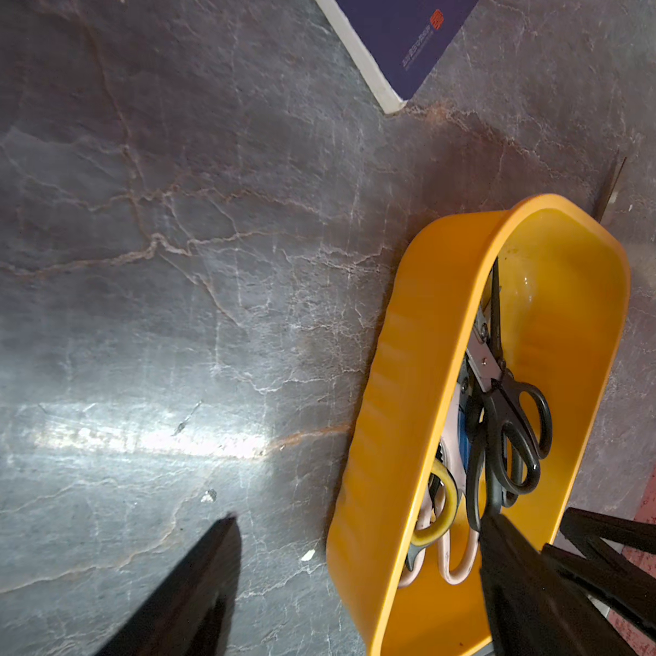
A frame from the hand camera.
Question: Suppose a half-photo thumbnail must include the scissors at x=508, y=449. Which half, right or left, should it show?
Answer: right

Question: In a y-up frame laid over the photo, is the y component of the offset vector from the dark purple book at x=394, y=35 toward the scissors at x=508, y=449 positive or negative?
Answer: negative

Question: With depth measured from the camera, does `depth(the scissors at x=508, y=449) > depth(the dark purple book at x=394, y=35)` hold?
Answer: yes

Question: If a caption for this image read 'the dark purple book at x=394, y=35 is on the left, the scissors at x=508, y=449 is on the right', would the caption contain an error?
Answer: no

